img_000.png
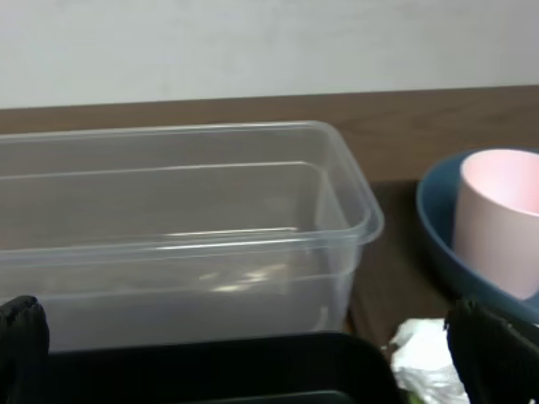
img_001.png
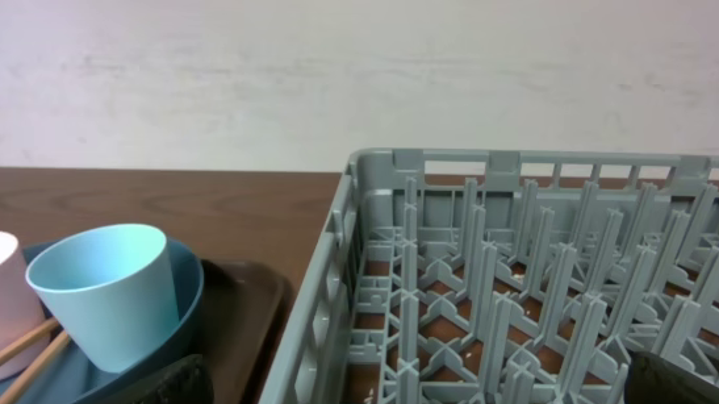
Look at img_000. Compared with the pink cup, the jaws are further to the left in the image.
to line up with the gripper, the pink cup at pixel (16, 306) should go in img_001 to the right.
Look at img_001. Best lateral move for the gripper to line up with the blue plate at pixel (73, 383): left.
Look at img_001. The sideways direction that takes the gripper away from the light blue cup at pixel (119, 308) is right.
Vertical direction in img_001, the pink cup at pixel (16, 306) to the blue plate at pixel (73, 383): down.
